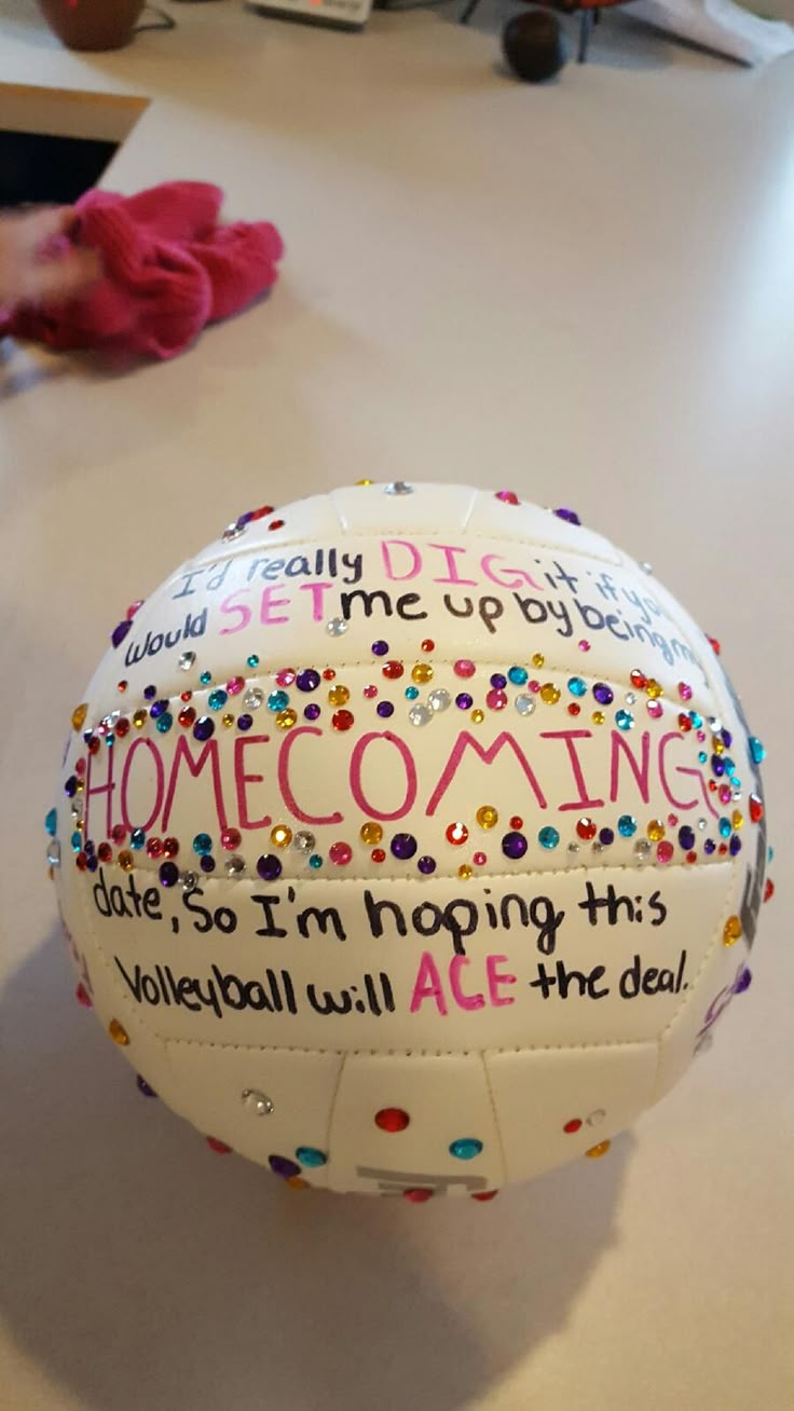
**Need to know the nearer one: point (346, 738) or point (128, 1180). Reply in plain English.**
The closer one is point (346, 738).

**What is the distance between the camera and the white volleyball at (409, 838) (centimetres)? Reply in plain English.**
About 40 cm from the camera.

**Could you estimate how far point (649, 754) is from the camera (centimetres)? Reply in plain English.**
The depth is 43 cm.

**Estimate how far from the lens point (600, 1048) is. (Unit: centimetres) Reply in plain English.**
About 43 cm from the camera.

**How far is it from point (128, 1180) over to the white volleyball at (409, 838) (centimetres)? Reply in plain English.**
21 cm

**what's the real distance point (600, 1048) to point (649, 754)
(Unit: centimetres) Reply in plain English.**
Estimated: 9 cm.

